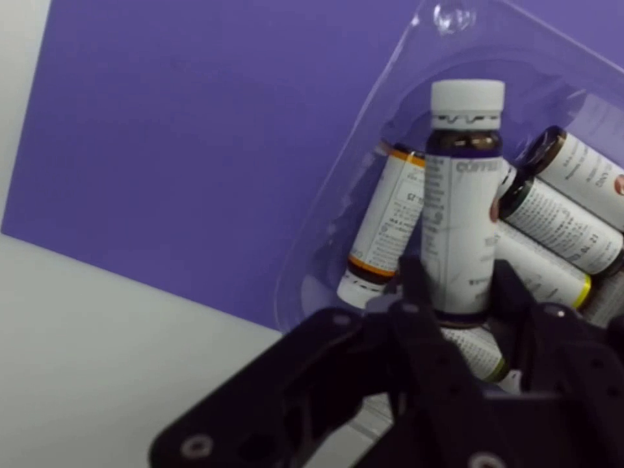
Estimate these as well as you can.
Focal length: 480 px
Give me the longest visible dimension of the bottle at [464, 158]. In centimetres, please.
About 7.7 centimetres
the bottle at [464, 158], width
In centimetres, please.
About 2.1 centimetres
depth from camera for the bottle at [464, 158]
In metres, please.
About 0.143 metres
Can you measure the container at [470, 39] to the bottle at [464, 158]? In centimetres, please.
About 10.9 centimetres
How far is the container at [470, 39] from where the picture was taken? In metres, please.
About 0.225 metres
